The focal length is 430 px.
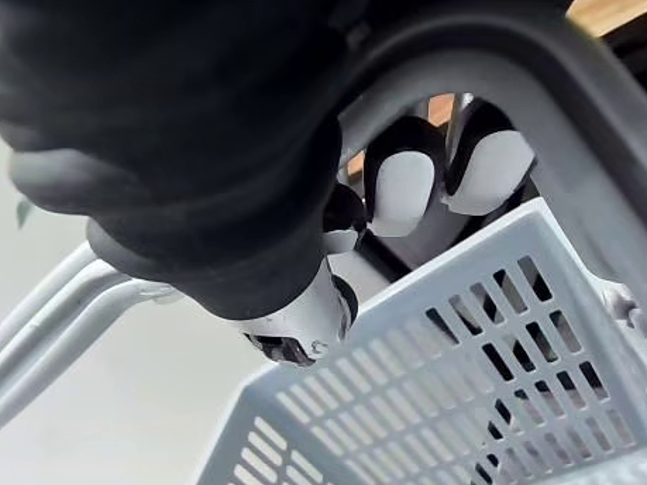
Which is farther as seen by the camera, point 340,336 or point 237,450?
point 237,450

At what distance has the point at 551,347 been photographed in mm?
282

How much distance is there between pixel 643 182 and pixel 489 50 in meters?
0.03

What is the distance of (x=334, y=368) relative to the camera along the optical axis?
0.997 feet

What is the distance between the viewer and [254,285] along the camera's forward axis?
0.09 metres

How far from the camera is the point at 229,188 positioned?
0.06 m

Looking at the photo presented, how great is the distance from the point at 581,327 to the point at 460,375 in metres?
0.08

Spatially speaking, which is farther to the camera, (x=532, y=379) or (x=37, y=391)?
(x=532, y=379)

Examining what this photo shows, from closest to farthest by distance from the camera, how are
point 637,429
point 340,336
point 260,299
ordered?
point 260,299, point 340,336, point 637,429

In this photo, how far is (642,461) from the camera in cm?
26.5

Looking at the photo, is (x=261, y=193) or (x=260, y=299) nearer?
(x=261, y=193)

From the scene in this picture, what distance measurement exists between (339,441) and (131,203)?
1.054 ft

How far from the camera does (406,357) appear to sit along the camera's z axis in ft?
0.95

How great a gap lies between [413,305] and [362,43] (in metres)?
0.22

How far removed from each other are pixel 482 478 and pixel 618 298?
7.52 inches

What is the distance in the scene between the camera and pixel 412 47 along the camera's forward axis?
6.8 centimetres

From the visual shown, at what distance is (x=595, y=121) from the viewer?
56 mm

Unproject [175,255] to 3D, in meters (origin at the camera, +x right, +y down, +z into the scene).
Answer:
(-0.024, 0.002, 0.070)

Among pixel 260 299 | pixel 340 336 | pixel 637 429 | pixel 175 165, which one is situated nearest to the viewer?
pixel 175 165

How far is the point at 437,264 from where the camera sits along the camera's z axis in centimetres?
26.4

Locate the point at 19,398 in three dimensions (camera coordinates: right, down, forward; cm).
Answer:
(-10.9, 5.6, 14.6)

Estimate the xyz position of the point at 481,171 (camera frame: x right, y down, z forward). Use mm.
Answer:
(37, -16, 101)

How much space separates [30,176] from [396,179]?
0.07m
